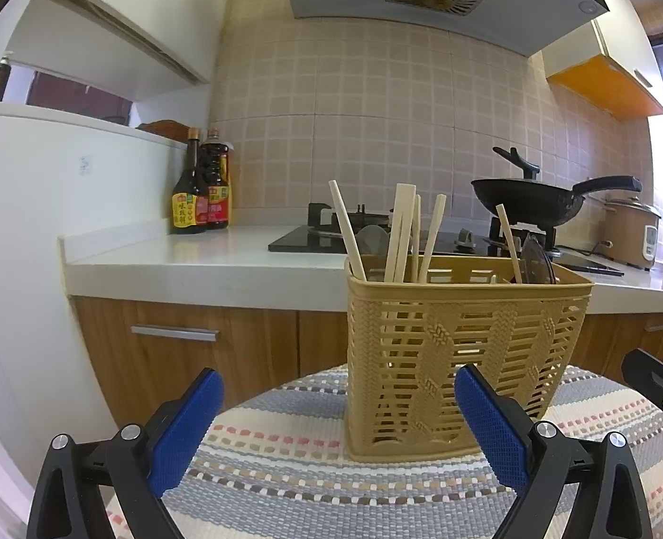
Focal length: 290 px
The distance from the camera to point (253, 503) is 14.4 centimetres.
In the depth comparison of point (184, 284) and point (573, 246), the closer one is point (184, 284).
The distance from point (573, 246) to point (456, 116) is 69.0 centimetres.
In the comparison between point (563, 208) and point (543, 89), the closer to the camera is point (563, 208).
The straight-line distance between point (253, 503) and point (184, 284) is 25.5 centimetres.
Point (409, 400) and point (563, 208) are 58.6 centimetres apart.
Out of point (409, 400) and point (456, 116), the one further from the camera is point (456, 116).
